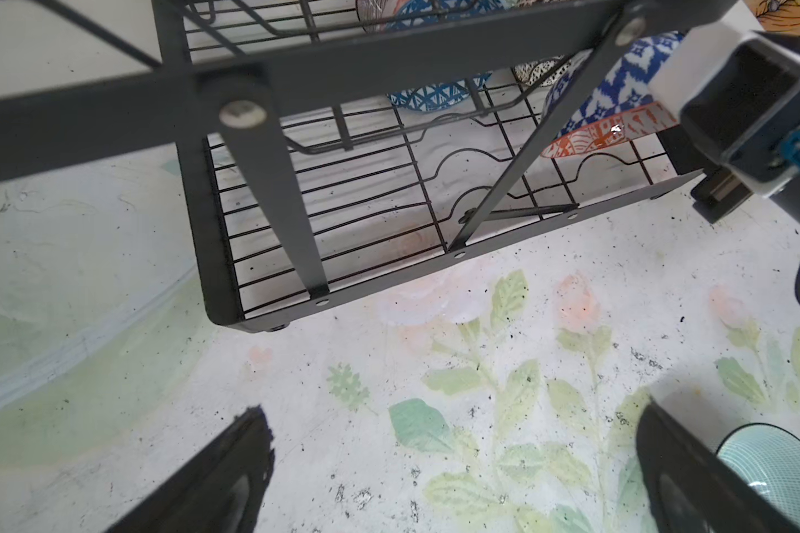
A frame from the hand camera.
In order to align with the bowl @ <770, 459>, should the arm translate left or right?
Right!
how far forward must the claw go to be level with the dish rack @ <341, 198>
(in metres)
It's 0.231 m.
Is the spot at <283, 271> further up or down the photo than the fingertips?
In the photo, the spot at <283, 271> appears further up.
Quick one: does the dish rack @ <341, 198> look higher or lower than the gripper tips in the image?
In the image, the dish rack @ <341, 198> appears higher than the gripper tips.
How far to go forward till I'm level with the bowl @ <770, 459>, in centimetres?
11.2 cm along the approach axis.
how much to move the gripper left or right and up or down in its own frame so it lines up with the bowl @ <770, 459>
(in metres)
To line the gripper up with the bowl @ <770, 459> in its own frame, it should move 0.241 m to the right and 0.192 m down.
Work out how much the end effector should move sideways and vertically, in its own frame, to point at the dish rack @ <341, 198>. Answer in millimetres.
It's 94 mm to the left and 41 mm down.
